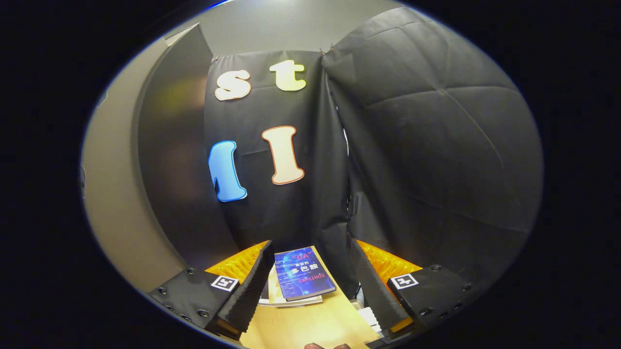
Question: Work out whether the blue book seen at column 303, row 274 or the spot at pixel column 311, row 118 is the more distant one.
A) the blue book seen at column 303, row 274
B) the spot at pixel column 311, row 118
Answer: B) the spot at pixel column 311, row 118

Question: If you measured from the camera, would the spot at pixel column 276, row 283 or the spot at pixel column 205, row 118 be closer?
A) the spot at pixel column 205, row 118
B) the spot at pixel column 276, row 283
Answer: B) the spot at pixel column 276, row 283

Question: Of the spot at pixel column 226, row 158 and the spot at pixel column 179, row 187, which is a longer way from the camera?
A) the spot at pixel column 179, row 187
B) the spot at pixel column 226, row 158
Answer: B) the spot at pixel column 226, row 158

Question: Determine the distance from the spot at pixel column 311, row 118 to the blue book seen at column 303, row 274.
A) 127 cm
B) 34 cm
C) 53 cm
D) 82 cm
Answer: D) 82 cm

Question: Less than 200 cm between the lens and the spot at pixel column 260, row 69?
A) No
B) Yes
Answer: B) Yes

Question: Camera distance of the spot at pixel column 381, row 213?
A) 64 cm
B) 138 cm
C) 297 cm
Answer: A) 64 cm

